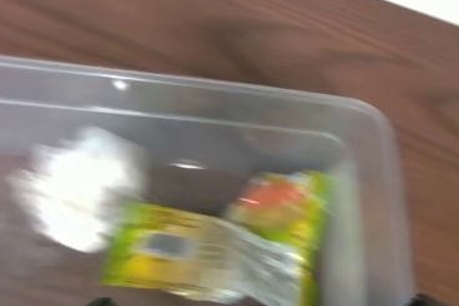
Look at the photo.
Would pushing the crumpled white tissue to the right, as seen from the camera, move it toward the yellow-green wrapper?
Yes

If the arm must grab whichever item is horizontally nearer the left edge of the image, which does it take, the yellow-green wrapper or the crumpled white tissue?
The crumpled white tissue

